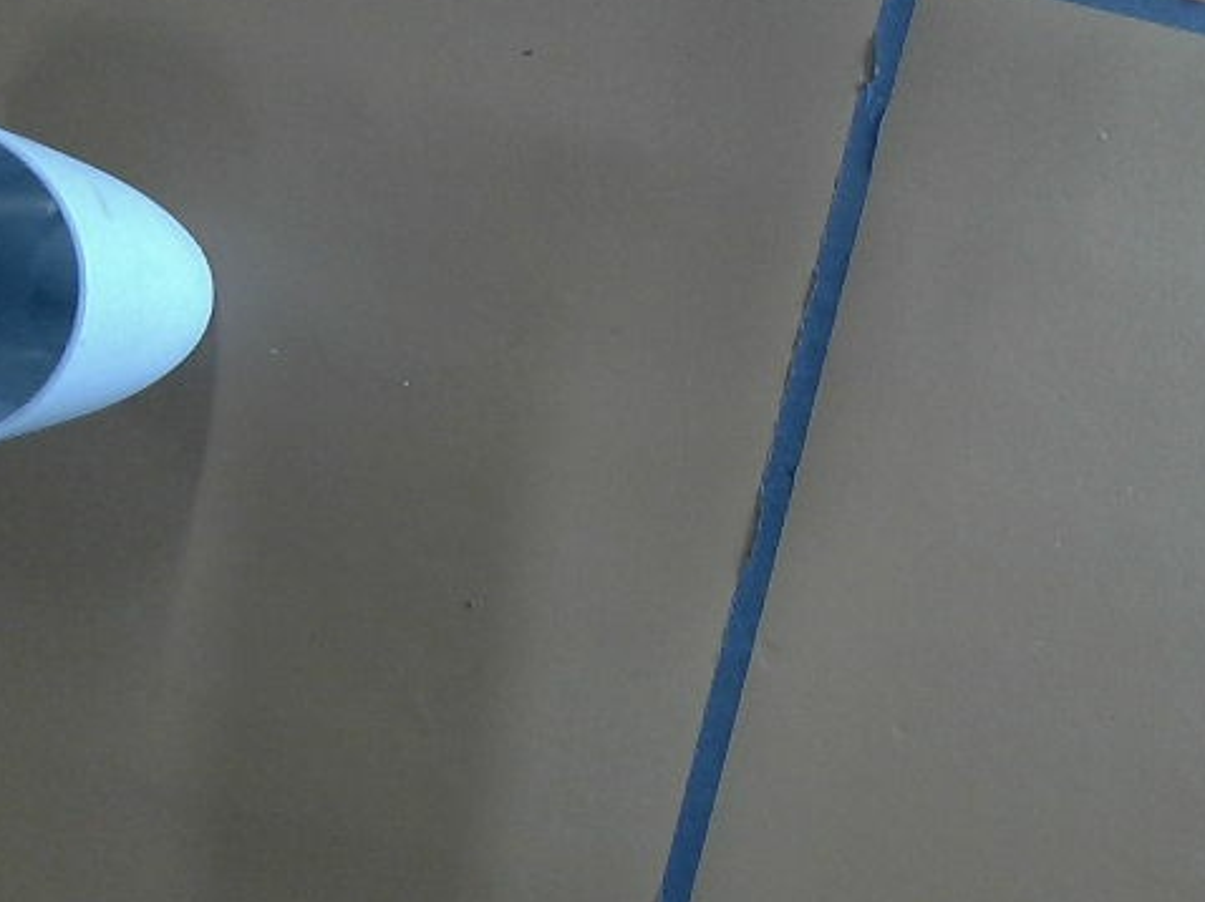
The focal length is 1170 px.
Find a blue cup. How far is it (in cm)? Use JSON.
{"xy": [34, 291], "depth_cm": 35.2}
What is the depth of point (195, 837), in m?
0.377
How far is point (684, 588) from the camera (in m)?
0.373
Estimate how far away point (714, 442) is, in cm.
37.1
